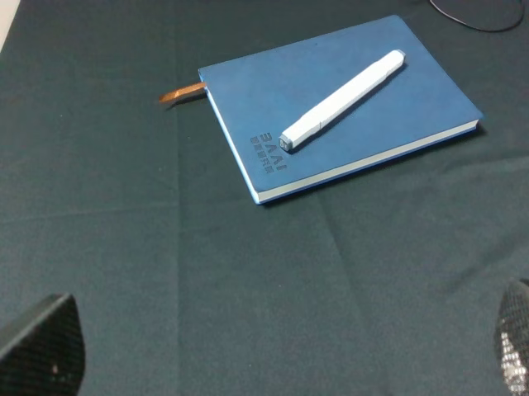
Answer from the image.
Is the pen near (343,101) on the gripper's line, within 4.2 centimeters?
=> Nope
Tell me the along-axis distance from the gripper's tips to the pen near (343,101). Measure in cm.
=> About 32.0 centimeters, forward only.
